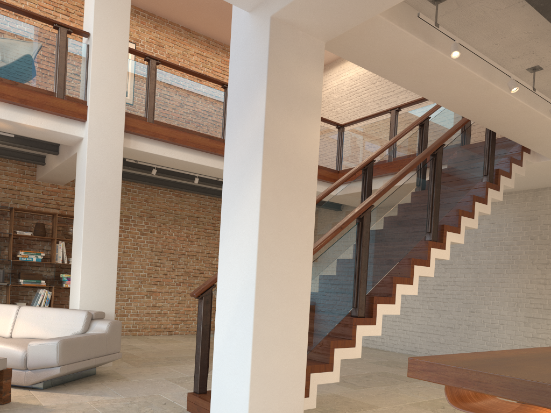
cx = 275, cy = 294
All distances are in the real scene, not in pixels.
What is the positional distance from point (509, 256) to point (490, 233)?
504 mm

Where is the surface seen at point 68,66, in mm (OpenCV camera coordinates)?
(-2509, -2747, 5674)

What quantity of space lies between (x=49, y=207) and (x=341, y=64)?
6.97m

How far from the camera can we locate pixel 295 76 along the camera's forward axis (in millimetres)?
2908

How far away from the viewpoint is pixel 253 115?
9.42 feet

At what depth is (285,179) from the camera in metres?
2.90

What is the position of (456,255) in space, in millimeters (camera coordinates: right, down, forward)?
(3148, -666, 8179)

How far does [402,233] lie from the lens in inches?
173

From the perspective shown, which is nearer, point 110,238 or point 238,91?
point 238,91

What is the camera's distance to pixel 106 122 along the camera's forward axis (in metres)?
5.85

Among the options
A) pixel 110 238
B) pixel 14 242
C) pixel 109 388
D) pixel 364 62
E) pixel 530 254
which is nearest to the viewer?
pixel 364 62

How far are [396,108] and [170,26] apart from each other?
5.15m

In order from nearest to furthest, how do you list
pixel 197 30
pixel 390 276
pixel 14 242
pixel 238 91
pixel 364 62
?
pixel 238 91 < pixel 364 62 < pixel 390 276 < pixel 14 242 < pixel 197 30

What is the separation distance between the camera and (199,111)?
6.77 meters

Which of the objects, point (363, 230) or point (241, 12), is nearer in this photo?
point (241, 12)

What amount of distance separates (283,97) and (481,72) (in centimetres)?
182

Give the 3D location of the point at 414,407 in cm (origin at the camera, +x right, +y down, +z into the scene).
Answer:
(141, 115, 477)

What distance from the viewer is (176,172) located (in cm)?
802

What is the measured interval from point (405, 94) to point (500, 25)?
6321mm

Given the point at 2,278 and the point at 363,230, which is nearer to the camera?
the point at 363,230

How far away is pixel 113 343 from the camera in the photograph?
5.35 metres

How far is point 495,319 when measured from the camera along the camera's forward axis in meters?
7.59

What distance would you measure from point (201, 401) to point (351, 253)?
1794 millimetres
